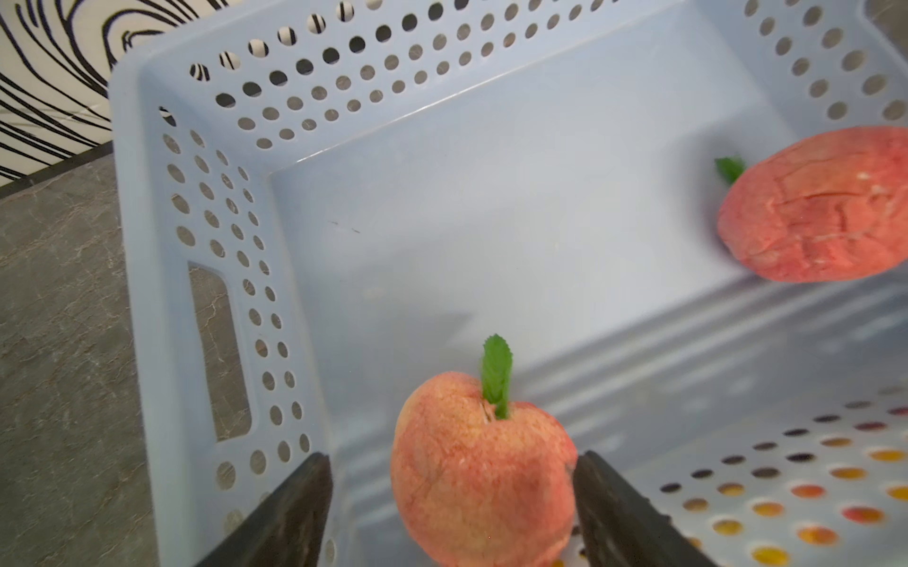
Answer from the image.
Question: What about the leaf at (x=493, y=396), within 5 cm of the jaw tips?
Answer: yes

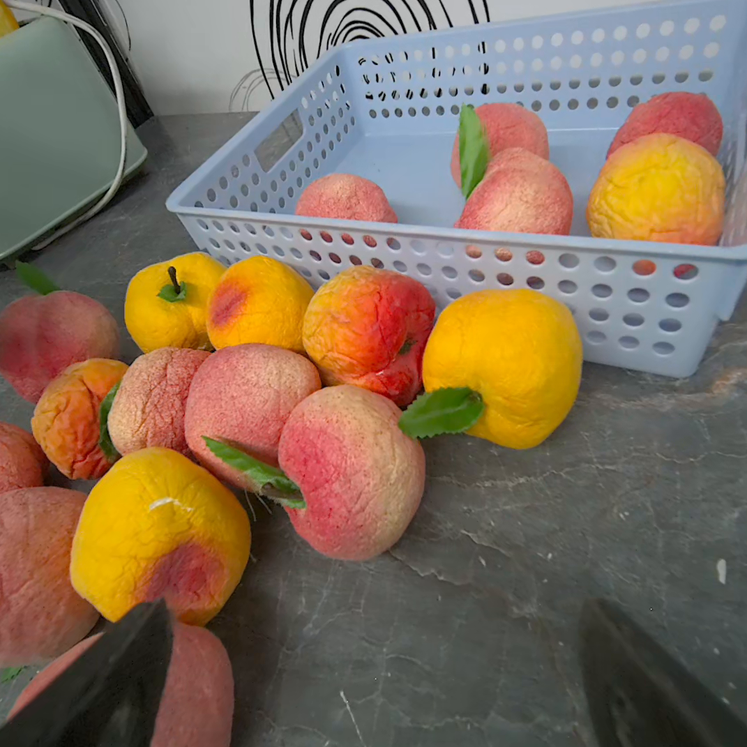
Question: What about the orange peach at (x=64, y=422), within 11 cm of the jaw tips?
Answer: no

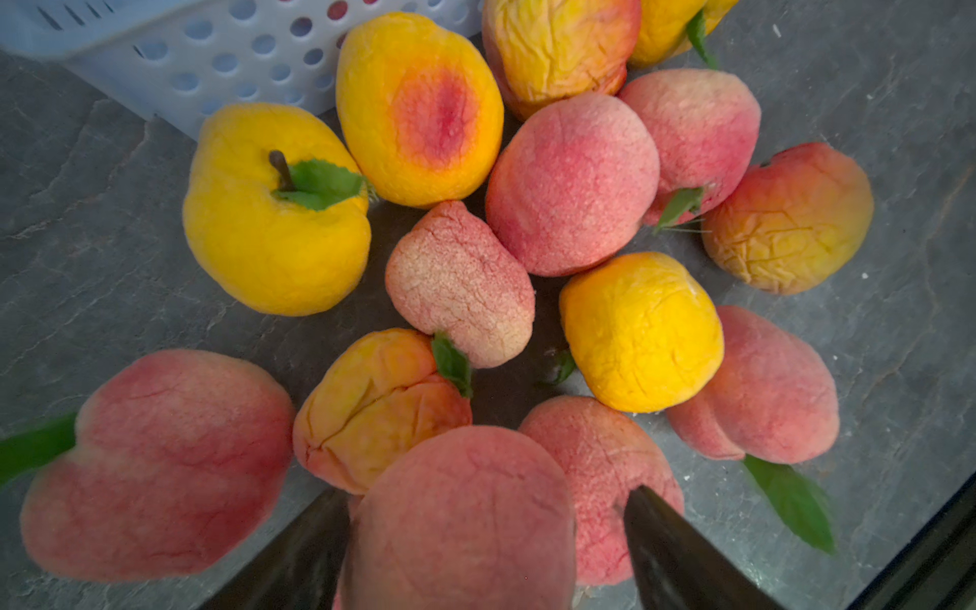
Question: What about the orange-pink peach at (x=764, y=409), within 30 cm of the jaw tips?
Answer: yes

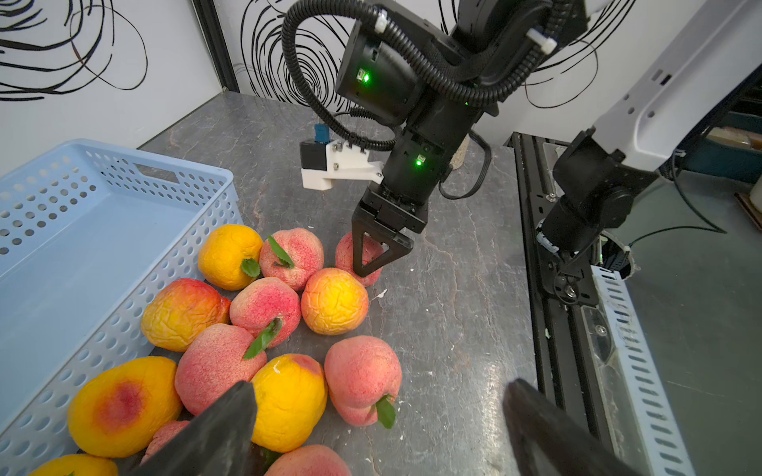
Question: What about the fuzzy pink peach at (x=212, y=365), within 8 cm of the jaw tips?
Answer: no

